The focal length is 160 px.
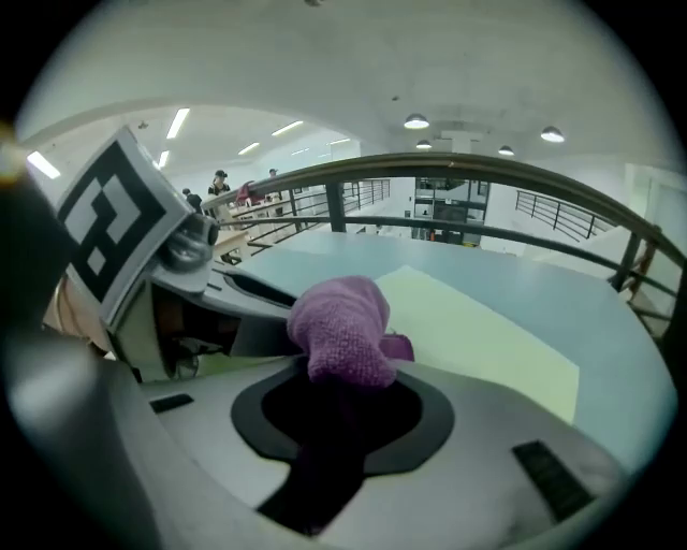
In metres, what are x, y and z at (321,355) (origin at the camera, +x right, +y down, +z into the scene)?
(-0.009, 0.038, 0.070)

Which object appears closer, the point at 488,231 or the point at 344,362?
the point at 344,362

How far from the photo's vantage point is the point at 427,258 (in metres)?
0.338

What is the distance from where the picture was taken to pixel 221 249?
30.94 inches

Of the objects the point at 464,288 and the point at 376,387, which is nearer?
the point at 376,387

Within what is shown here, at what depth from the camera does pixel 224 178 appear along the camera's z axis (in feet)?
7.844

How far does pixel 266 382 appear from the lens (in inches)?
2.42

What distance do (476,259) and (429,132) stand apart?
20.194 ft

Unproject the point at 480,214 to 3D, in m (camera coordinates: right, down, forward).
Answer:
(5.247, -2.178, 4.820)

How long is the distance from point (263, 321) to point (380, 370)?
6.4 cm

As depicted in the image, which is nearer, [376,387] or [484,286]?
[376,387]

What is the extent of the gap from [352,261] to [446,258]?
0.215 meters

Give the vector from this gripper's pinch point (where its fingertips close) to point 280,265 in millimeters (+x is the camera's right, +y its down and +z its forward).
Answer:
(-141, -68, 277)

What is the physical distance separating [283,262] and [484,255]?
50.9 cm

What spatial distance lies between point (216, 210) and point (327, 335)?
6.251ft

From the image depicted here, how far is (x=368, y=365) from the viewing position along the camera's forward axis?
0.221ft

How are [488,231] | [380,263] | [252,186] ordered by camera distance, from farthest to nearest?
[252,186] → [488,231] → [380,263]

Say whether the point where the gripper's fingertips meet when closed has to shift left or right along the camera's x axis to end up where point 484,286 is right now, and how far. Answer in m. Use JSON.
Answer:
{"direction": "right", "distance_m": 0.263}

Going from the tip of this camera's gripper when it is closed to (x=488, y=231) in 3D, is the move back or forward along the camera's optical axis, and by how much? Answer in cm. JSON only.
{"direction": "forward", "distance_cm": 32.8}

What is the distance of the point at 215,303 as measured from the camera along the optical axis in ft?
0.210

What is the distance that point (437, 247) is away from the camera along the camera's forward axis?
0.379 metres

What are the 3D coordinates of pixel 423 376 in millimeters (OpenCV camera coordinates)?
(41, 52, 67)

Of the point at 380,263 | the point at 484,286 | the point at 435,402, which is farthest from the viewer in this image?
the point at 380,263

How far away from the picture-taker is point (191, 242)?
0.074 meters

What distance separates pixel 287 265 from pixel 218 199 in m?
1.219

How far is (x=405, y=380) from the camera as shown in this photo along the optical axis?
6.5 cm

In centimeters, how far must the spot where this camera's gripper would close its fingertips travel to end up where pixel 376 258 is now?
28.3
